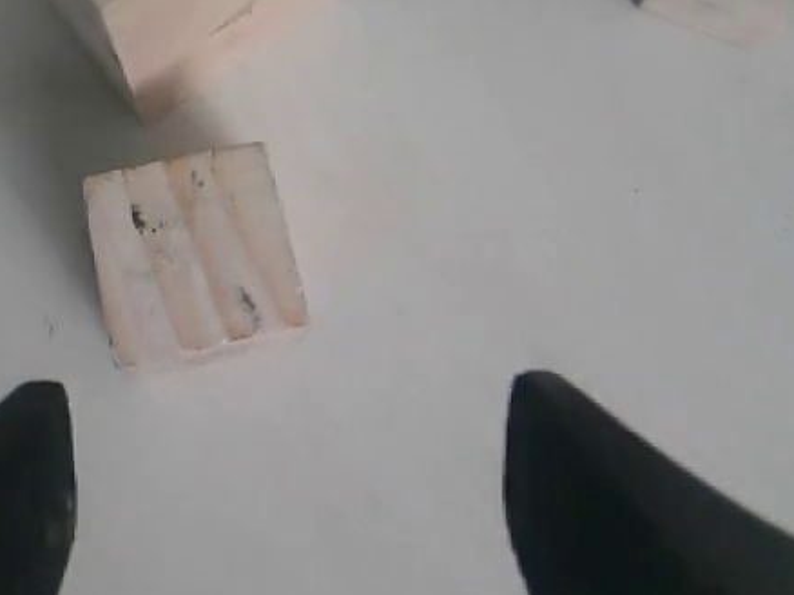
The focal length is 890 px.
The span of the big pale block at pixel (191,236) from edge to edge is 0.048 m.
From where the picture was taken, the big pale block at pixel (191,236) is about 0.227 m away.
